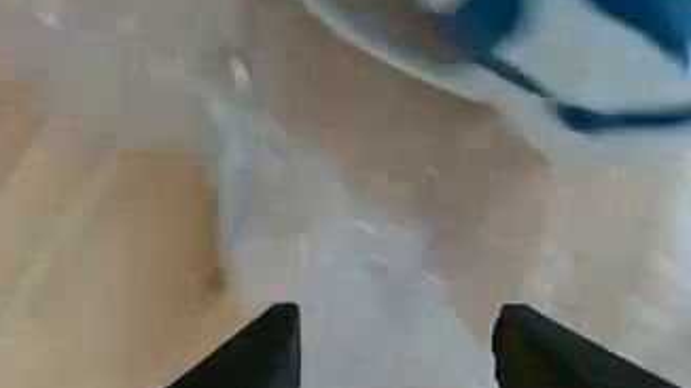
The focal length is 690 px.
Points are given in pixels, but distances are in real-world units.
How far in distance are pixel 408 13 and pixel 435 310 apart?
0.300 feet

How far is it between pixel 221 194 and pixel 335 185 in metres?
0.034

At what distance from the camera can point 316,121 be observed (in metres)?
0.204

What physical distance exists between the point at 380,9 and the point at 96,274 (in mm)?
114

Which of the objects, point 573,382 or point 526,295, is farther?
point 526,295

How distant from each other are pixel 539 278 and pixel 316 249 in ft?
0.240

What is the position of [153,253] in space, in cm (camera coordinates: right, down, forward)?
(-5.7, 1.8, 20.5)

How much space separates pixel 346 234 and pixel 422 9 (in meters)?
0.070

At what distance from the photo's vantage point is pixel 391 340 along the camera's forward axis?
0.720 feet

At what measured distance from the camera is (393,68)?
0.203 meters

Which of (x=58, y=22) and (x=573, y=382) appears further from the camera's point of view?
(x=58, y=22)

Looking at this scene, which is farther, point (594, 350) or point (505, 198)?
point (505, 198)

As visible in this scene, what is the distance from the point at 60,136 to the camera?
19.5 centimetres

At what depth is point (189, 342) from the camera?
0.694 ft

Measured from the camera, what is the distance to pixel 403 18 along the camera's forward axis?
0.200m

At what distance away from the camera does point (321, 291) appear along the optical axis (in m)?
0.213

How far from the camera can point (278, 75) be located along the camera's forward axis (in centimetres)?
20.0

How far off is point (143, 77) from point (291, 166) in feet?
0.160

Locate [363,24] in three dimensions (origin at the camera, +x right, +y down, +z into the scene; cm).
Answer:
(0.5, -4.8, 20.0)

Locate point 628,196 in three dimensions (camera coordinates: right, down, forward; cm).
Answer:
(9.1, 0.1, 22.0)

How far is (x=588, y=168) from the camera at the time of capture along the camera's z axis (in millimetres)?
216
